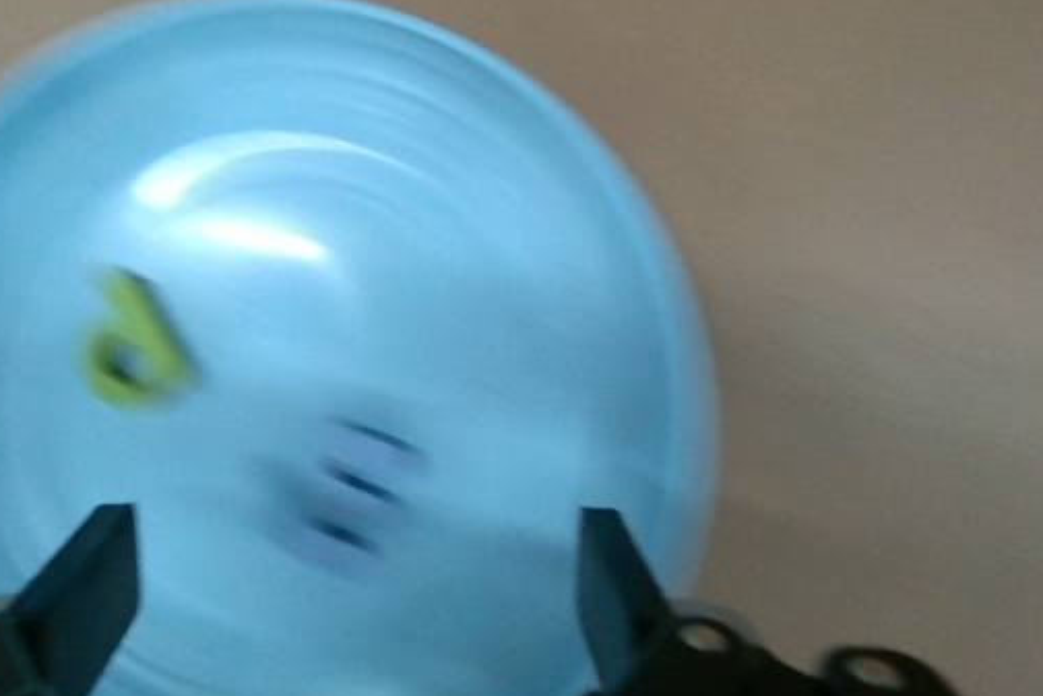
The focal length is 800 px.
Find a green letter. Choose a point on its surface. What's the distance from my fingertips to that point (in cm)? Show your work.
Where the fingertips would meet: pixel (357, 557), depth ≈ 16.4 cm
Green letter: pixel (133, 348), depth ≈ 20.4 cm
Ahead = object depth - fingertip depth = 20.4 - 16.4 = 4.0 cm
Right of the fingertips ≈ -6.0 cm
Down from the fingertips ≈ -3.8 cm
Straight-line distance = √(ahead² + right² + down²) = √(4.0² + (-6.0)² + (-3.8)²) = 8.2 cm
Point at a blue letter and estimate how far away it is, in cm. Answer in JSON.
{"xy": [352, 482], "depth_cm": 20.4}
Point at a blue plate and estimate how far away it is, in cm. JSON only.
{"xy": [564, 226], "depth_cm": 19.3}
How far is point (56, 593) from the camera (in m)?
0.119
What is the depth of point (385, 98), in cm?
19.5
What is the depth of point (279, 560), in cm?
20.5
